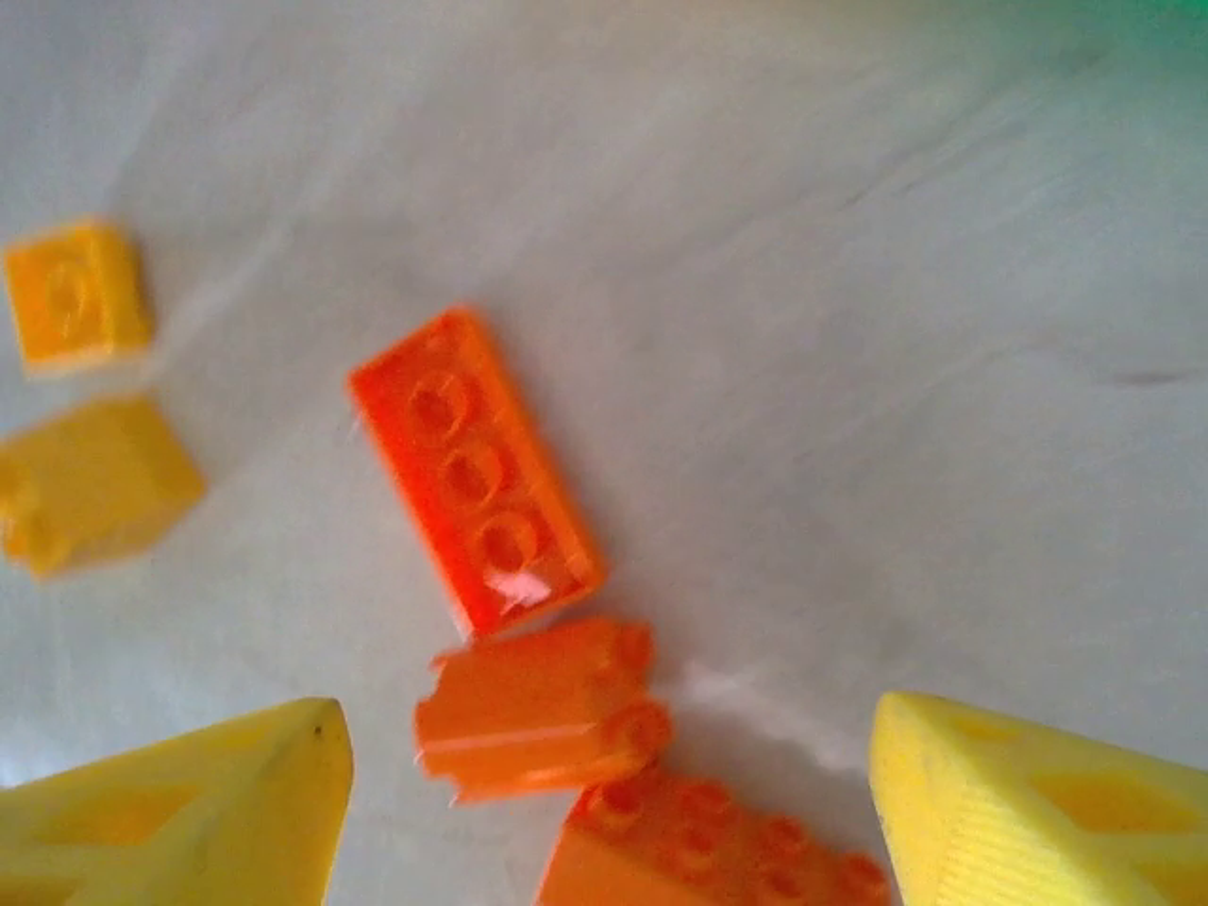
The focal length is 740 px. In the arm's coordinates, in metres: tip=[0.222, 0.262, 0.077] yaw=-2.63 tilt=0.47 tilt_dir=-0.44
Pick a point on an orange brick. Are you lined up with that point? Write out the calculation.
Orange brick: at (548, 708)
Spot straight below the gripper: (693, 600)
Offset right in the picture: about -0.022 m
Offset up in the picture: about -0.014 m
Picture right, in the arm's axes = (cos(yaw), sin(yaw)) = (cos(-2.63), sin(-2.63)) = (-0.872, -0.490)
Picture up, in the arm's axes = (-sin(yaw), cos(yaw)) = (0.490, -0.872)
Move = offset right * picture right + offset up * picture up = -0.022 * (-0.872, -0.490) + (-0.014) * (0.490, -0.872) = (0.012, 0.023) m
New position = tip + move = (0.222, 0.262) + (0.012, 0.023) = (0.234, 0.285) m
Length of the move = sqrt(0.012^2 + 0.023^2) = 0.026 m
Lined up (within 0.02 m)? 0.026 >= 0.02, so no
